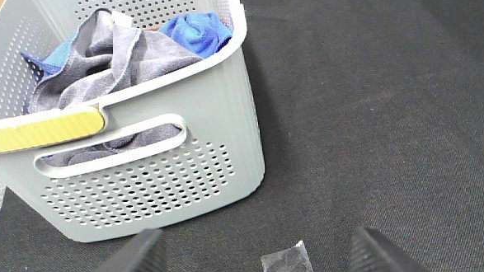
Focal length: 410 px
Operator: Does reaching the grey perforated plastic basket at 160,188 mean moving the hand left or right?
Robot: left
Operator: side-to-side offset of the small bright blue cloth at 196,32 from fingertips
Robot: left: 6.9 cm
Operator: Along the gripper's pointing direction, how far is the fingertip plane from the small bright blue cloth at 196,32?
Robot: 43.0 cm
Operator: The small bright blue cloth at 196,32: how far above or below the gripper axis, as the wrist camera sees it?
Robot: up: 2.9 cm
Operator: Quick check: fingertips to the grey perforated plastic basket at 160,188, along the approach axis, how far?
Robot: 25.2 cm
